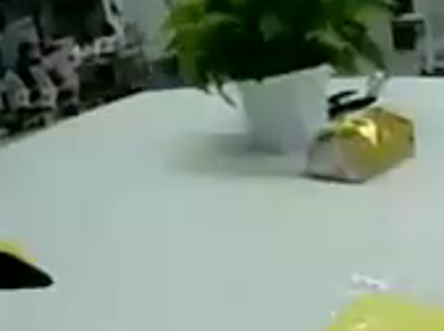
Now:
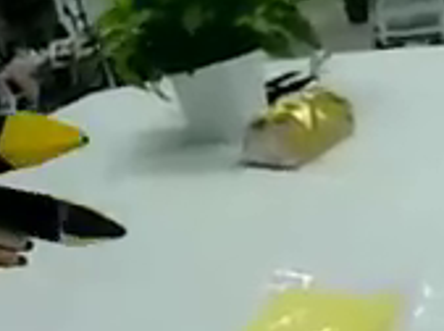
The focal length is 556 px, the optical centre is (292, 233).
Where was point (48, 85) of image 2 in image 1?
[88, 80]
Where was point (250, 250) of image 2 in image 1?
[318, 257]
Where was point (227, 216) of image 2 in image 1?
[292, 223]
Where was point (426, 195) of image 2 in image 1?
out of view
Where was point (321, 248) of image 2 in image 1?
[390, 260]
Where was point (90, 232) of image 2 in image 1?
moved
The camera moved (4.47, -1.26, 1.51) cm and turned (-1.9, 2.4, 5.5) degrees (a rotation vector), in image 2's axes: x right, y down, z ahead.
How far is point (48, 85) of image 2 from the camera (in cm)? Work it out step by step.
Same point in image 1: (88, 80)
Lens distortion: too large to triangulate
Depth by eye ≈ 488.1 cm
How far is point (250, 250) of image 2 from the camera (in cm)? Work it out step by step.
Same point in image 1: (318, 257)
Lens distortion: small
Corrected for the turn = (318, 257) rotated by (1.9, -2.4, -5.5) degrees = (296, 237)
Shift in x = 296 - 250 = 46 px
Pixels from centre = 296 - 292 = 4 px
Depth = (focal length * move right - pixels from centre * move ahead) / shift = (556 * 4.47 - 4 * 1.51) / 46 = (2485.32 - 6.04) / 46 = 2479.28 / 46 = 53.9 cm
